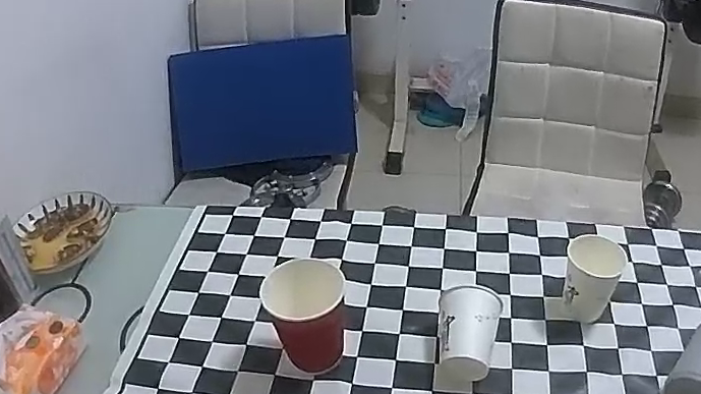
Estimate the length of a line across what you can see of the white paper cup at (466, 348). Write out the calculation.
True span: about 11.8 cm
Opposite edges: (464, 391), (471, 286)
Apparent span = sqrt((471 - 464)^2 + (391 - 286)^2) = 105 px
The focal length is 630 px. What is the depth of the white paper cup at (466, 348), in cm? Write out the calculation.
Distance = focal length * true span / apparent span = 630 * 11.8 / 105 = 70.8 cm
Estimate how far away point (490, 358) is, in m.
0.684
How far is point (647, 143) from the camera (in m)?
1.421
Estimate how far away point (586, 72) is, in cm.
136.6
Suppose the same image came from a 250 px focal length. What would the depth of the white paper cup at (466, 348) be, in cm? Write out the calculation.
Distance = focal length * true span / apparent span = 250 * 11.8 / 105 = 28.1 cm
